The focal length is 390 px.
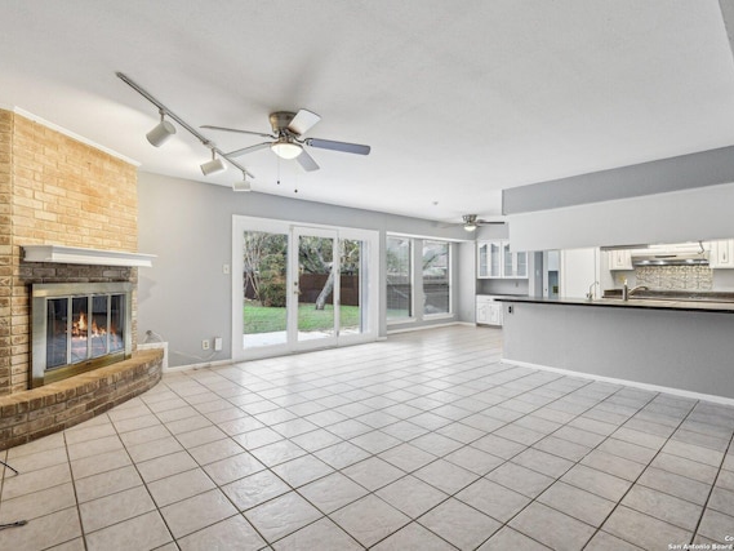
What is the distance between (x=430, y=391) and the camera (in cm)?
416

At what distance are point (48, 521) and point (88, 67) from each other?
8.41 feet

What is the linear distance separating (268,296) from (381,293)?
2.30 meters

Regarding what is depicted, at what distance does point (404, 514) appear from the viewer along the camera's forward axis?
2.04m

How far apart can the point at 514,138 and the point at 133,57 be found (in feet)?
9.75

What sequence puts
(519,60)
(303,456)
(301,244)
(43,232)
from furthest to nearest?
(301,244) → (43,232) → (303,456) → (519,60)

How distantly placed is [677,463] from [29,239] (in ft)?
16.8

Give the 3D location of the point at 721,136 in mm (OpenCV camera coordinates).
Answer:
(3134, -1231, 3425)

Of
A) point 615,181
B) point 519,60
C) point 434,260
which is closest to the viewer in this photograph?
point 519,60

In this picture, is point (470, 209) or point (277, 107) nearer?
point (277, 107)

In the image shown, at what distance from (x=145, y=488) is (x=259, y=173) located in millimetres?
3504

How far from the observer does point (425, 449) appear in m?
2.78

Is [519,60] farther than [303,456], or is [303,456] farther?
[303,456]

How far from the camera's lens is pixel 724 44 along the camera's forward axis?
2.09m

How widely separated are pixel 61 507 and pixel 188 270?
131 inches

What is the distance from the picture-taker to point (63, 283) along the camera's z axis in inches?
137

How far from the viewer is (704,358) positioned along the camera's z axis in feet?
12.8

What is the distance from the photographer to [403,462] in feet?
8.50

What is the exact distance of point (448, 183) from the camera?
5193 millimetres

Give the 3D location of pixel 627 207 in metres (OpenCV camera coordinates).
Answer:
(2.96, -0.78, 4.40)

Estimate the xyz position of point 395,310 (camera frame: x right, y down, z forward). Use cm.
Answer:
(61, 75, 838)

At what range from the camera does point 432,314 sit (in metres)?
9.21
